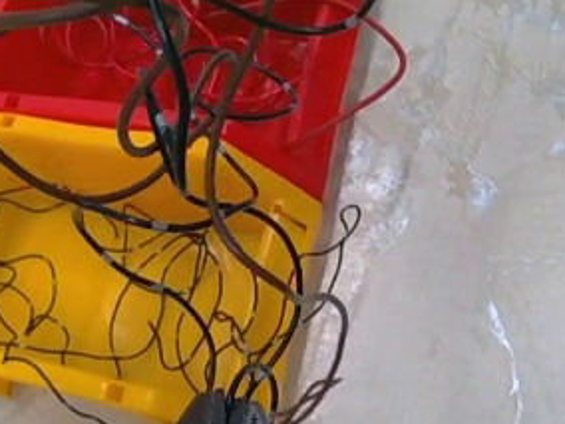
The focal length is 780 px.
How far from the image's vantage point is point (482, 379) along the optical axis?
360 mm

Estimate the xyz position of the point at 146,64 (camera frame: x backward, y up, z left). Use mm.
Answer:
(-452, 83, 78)

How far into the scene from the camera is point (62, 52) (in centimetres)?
43.7

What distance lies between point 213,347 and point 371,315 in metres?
0.081

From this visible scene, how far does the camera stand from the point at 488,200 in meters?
0.399

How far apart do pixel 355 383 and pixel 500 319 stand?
0.076 meters

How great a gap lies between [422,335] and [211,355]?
0.339ft

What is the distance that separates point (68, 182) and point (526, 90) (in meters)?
0.245

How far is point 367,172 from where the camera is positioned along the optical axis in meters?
0.415

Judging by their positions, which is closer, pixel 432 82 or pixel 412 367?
pixel 412 367

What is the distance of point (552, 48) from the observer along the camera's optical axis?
1.421 feet

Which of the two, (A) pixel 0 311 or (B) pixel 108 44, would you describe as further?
(B) pixel 108 44

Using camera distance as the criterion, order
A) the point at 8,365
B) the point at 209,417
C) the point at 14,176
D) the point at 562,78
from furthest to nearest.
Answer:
the point at 562,78 > the point at 14,176 > the point at 8,365 > the point at 209,417

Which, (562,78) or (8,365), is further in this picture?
(562,78)

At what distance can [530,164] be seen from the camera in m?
0.405

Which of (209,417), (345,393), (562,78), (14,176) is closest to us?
(209,417)

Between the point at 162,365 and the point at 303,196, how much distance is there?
10.8 cm

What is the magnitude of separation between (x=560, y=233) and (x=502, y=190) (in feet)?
0.119

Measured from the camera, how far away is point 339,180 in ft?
1.363

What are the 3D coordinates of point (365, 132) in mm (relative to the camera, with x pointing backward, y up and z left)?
(-426, 42, -44)

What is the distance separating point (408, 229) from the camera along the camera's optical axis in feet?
1.304

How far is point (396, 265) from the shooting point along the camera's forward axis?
390 millimetres

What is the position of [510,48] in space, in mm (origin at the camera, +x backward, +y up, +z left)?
(-437, 88, -125)
